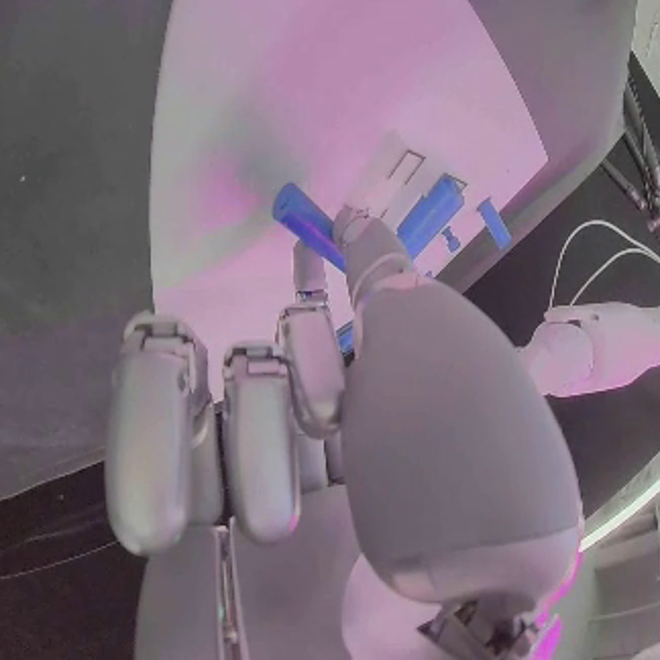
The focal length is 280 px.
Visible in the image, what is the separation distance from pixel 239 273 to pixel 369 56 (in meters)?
0.12

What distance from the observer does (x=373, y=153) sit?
136 mm

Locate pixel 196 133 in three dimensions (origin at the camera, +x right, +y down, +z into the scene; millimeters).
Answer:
(-50, -56, 85)

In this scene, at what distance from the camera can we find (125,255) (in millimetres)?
112

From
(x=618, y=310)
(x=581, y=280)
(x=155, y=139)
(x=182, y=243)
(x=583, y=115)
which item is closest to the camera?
(x=155, y=139)

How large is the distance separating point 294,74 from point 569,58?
0.713 ft

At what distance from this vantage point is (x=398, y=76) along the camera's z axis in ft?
0.33

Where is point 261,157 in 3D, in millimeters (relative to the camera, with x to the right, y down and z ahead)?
(-31, -58, 108)

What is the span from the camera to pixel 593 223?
1.503 feet

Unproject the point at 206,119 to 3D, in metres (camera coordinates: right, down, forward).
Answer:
(-0.046, -0.059, 0.082)

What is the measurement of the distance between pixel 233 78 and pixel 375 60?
0.06 meters

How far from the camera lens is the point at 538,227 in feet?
1.87

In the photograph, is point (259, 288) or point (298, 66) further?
point (259, 288)

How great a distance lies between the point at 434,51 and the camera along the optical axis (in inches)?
3.69

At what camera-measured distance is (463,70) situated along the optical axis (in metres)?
0.11

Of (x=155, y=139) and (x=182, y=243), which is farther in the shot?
(x=182, y=243)

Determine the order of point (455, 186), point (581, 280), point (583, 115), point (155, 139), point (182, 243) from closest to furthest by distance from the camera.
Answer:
point (155, 139), point (182, 243), point (455, 186), point (583, 115), point (581, 280)

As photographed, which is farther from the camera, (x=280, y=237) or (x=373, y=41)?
(x=280, y=237)

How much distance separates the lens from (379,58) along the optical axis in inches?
3.53

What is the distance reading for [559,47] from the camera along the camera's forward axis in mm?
106

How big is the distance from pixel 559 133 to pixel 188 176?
353mm

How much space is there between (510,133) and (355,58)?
0.543 feet

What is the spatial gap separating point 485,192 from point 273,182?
0.23 meters
